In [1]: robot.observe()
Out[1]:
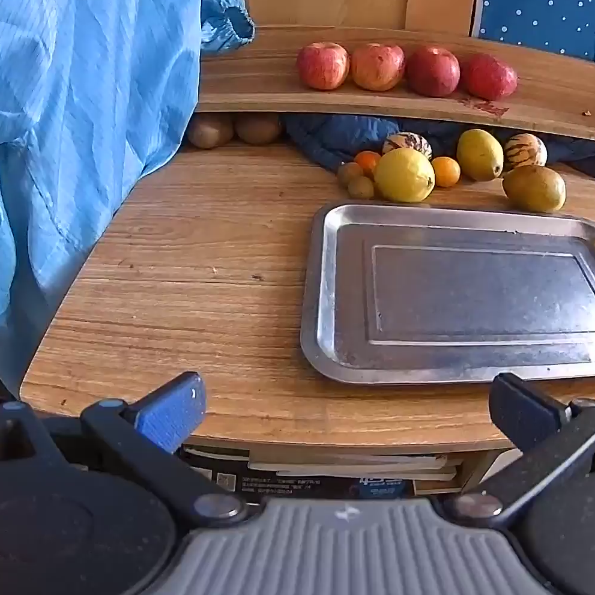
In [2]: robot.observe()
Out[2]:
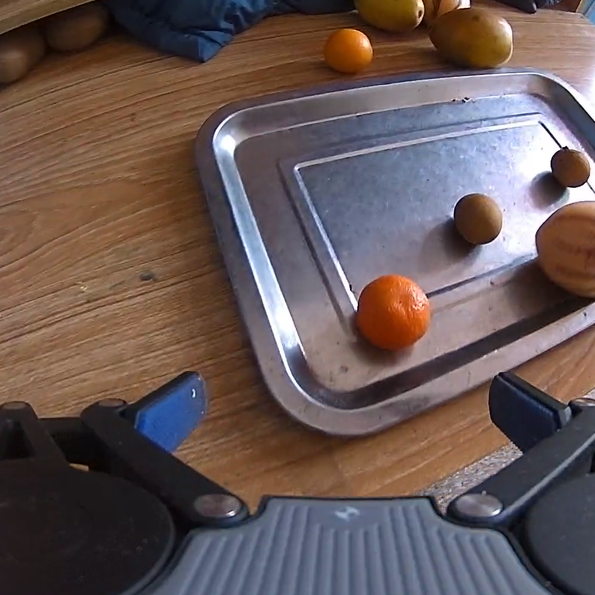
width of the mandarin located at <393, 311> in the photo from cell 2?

33 mm

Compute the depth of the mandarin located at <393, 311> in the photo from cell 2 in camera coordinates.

190 mm

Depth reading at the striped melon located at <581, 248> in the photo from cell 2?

205 mm

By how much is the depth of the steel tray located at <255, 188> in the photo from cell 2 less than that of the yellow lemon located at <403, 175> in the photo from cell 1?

167 mm

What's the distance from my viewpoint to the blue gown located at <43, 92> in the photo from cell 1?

265 mm

